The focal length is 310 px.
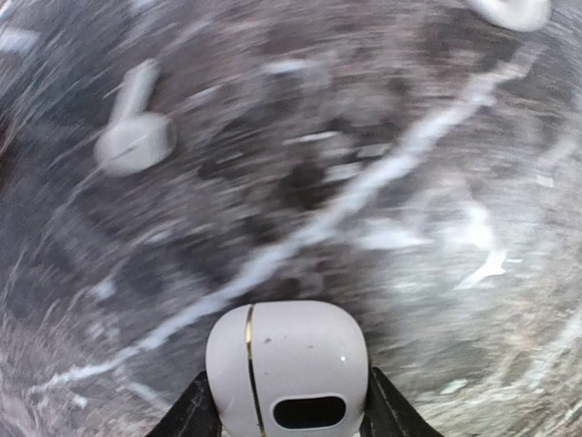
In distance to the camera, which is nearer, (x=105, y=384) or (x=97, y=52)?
(x=97, y=52)

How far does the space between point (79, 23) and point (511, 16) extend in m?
0.143

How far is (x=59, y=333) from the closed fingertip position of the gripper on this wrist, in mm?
97

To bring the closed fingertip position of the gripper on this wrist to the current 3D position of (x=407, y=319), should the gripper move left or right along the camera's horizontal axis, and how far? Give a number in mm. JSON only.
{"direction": "right", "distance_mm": 36}

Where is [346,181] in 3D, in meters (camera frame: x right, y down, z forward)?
(0.017, -0.010, 0.083)

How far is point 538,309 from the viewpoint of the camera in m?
0.086

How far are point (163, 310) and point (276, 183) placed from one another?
5.6 cm

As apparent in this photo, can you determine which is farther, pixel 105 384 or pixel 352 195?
pixel 105 384

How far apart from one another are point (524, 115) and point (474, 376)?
94 millimetres

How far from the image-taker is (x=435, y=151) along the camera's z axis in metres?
0.080

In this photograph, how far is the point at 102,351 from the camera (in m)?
0.101

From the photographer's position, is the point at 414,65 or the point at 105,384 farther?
the point at 105,384

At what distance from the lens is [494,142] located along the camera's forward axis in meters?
0.077

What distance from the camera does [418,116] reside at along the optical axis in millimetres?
78

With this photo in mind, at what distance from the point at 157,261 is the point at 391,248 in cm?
7.1

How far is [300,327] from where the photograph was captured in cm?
7.1

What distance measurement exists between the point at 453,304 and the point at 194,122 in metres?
0.097

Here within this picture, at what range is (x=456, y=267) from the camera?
0.085m

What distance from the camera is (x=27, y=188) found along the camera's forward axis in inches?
3.59

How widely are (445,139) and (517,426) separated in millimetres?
139

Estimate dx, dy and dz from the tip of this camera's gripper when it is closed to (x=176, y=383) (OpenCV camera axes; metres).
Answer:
(-0.042, 0.007, 0.008)

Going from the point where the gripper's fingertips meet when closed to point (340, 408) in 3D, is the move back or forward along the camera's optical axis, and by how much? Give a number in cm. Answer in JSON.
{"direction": "back", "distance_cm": 2.6}

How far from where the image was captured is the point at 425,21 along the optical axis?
0.072 m

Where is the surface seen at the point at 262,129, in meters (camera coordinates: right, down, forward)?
(-0.006, -0.024, 0.082)

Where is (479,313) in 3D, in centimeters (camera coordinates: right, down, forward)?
(6.6, 3.1, 8.7)
